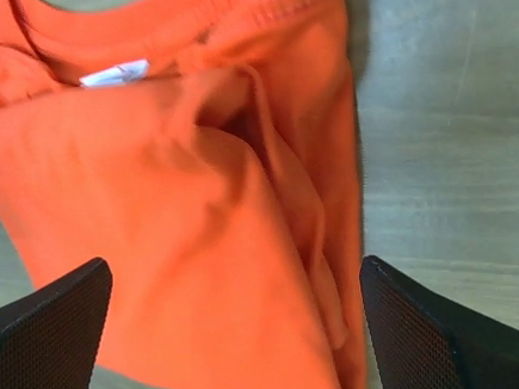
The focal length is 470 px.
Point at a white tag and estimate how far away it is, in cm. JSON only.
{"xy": [124, 73], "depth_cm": 23.8}
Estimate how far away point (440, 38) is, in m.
0.176
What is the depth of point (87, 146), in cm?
22.1
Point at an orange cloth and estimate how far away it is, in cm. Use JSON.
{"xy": [204, 174], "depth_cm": 18.5}
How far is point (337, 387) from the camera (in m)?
0.227
